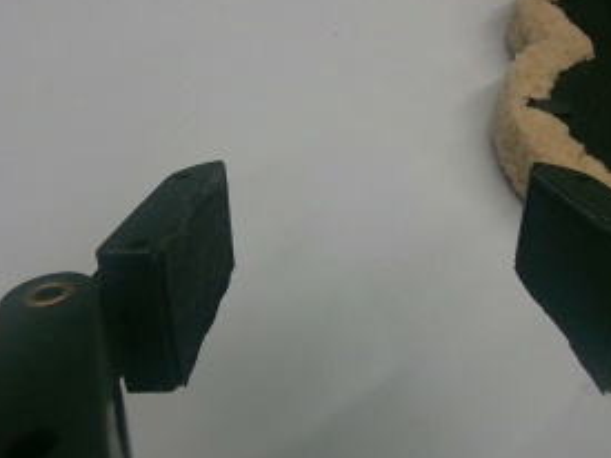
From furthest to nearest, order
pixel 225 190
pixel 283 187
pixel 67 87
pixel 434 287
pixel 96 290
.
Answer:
pixel 67 87, pixel 283 187, pixel 434 287, pixel 225 190, pixel 96 290

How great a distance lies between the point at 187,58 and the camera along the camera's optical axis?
0.827 feet

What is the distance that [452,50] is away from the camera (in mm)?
268

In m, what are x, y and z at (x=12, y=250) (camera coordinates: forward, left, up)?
(0.181, 0.104, -0.007)

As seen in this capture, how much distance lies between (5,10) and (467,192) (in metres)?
0.264

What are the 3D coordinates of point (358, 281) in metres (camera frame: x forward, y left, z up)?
(0.176, -0.020, -0.019)

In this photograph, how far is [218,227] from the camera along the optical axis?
0.100 m

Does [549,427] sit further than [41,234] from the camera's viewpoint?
No

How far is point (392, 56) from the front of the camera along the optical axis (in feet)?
0.857

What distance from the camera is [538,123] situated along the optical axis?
7.60 inches

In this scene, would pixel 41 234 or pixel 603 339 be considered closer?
pixel 603 339

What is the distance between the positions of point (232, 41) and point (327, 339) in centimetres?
17.8

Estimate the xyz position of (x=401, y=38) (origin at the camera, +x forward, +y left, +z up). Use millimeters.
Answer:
(273, -56, 110)

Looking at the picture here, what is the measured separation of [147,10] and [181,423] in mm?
230

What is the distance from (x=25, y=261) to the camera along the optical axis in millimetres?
178

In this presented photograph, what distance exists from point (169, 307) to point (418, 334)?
10.7cm

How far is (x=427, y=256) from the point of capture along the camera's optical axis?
183 millimetres

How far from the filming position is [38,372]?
6.3cm

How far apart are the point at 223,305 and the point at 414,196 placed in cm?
9.0

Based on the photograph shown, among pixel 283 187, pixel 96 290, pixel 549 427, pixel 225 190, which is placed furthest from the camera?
pixel 283 187

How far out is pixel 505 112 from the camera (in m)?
0.203

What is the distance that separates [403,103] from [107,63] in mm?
149

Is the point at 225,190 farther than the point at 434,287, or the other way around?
the point at 434,287
